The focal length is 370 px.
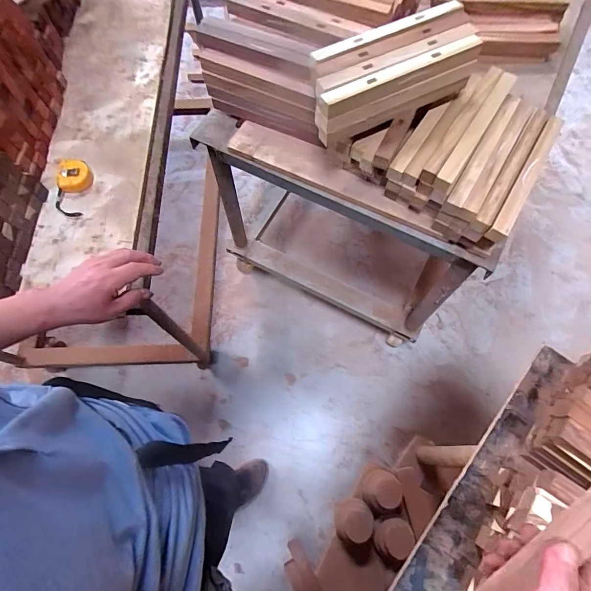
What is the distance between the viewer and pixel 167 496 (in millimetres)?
407

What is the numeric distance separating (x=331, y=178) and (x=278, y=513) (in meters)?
1.043

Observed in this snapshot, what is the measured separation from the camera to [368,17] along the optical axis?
794mm

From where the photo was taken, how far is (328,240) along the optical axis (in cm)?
159.9

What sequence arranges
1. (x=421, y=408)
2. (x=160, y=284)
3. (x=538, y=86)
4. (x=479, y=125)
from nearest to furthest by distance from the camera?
(x=479, y=125), (x=538, y=86), (x=421, y=408), (x=160, y=284)

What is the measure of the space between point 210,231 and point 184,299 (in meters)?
0.296

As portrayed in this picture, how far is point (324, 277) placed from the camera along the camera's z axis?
132.1 cm

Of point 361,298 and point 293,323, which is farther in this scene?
point 293,323

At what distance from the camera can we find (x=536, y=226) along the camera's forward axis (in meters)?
1.641

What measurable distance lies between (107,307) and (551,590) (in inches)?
20.62

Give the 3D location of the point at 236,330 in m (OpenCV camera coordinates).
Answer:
(-0.229, 0.137, 1.427)

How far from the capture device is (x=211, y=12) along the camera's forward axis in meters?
1.685

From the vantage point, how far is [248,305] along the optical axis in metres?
1.453

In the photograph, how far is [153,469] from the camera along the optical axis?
390mm

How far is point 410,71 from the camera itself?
2.123ft

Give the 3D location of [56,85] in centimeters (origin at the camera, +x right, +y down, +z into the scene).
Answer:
(-56.4, -49.5, 86.8)

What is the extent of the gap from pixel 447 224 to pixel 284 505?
1.008 metres

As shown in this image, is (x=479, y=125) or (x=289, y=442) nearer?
(x=479, y=125)

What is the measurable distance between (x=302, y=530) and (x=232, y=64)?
51.38 inches

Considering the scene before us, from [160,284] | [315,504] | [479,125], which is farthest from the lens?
[160,284]

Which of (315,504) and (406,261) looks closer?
(315,504)

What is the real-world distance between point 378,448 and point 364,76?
111.3cm

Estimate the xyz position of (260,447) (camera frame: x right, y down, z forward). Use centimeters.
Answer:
(-12.0, 52.2, 126.2)
